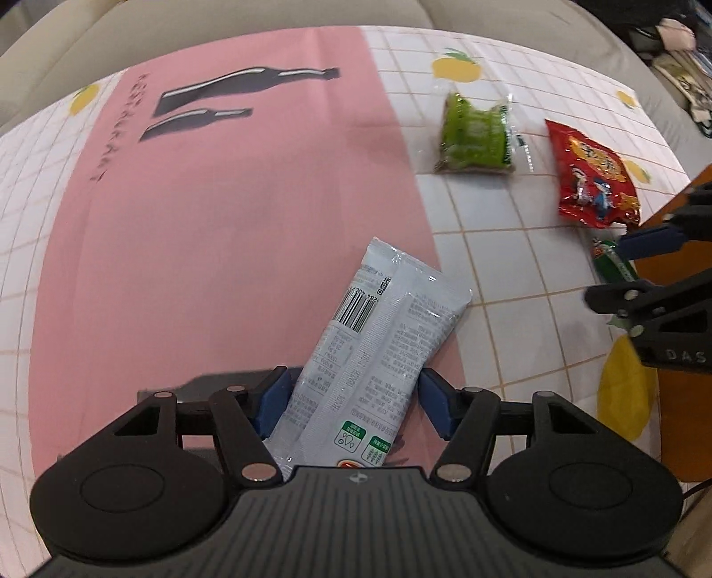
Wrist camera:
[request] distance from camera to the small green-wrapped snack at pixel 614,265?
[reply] I'd say 7.0 in.
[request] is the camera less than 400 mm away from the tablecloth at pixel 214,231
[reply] yes
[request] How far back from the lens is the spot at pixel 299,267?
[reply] That's 7.1 in.
